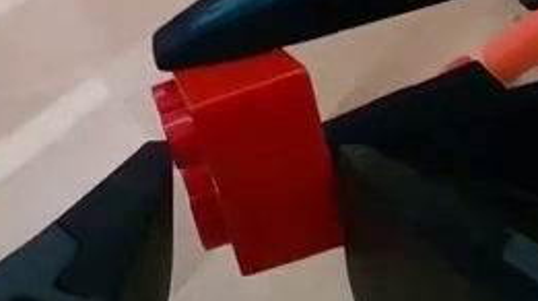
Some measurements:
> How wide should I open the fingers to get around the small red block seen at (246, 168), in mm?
23 mm
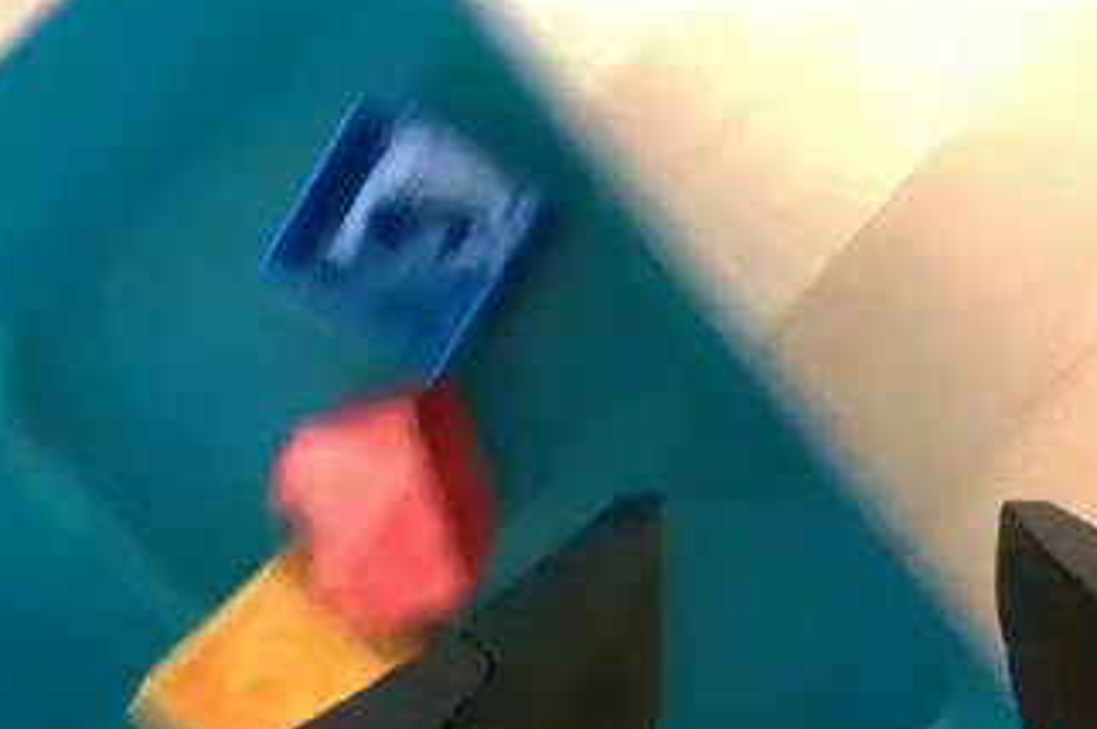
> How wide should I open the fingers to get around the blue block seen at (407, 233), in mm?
32 mm
